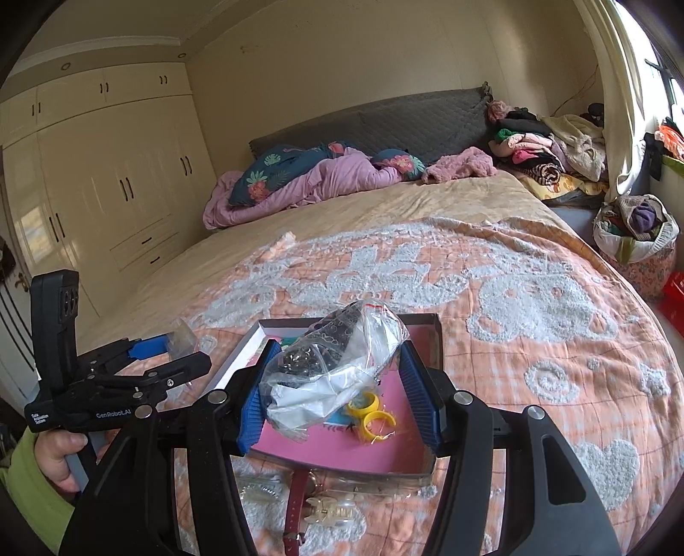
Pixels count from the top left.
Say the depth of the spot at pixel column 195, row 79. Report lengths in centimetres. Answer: The camera is 206.5 centimetres from the spot at pixel column 195, row 79.
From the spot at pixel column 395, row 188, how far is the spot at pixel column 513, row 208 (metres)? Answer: They're about 0.746 metres apart.
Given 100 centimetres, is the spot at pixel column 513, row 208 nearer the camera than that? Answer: Yes
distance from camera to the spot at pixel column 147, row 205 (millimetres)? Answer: Somewhere near 1887 millimetres.
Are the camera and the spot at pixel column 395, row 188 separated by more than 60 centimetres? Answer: Yes
